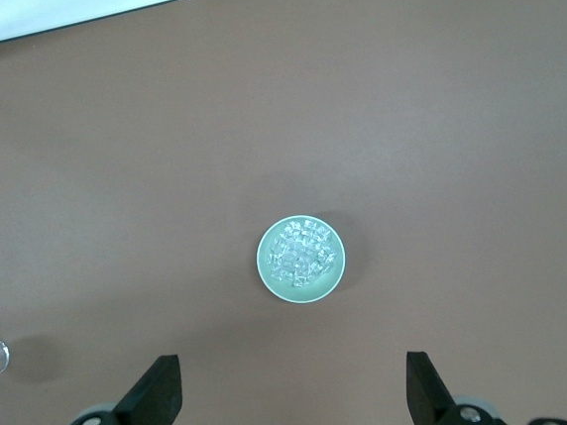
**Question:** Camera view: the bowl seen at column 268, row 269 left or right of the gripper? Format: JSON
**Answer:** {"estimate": "left"}

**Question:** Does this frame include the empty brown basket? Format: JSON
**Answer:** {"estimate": false}

